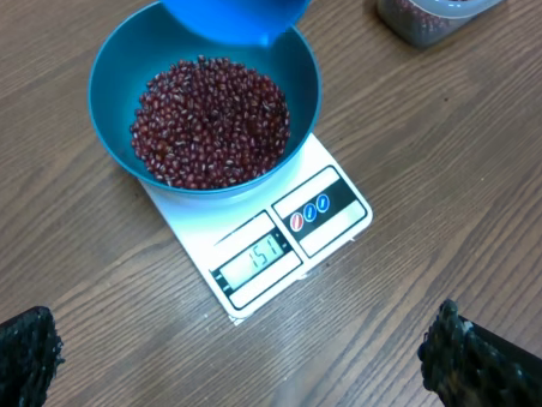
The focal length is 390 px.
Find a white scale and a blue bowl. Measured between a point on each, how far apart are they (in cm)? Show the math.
White scale: pixel (259, 234), depth ≈ 32.7 cm
Blue bowl: pixel (149, 42), depth ≈ 32.0 cm
Difference across the image ≈ 18.3 cm
Depth difference = 32.7 - 32.0 = 0.7 cm
Total distance = sqrt(difference across the image^2 + depth difference^2) = sqrt(18.3^2 + 0.7^2) = 18.3 cm
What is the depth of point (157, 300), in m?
0.325
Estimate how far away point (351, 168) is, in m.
0.370
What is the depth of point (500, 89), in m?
0.404
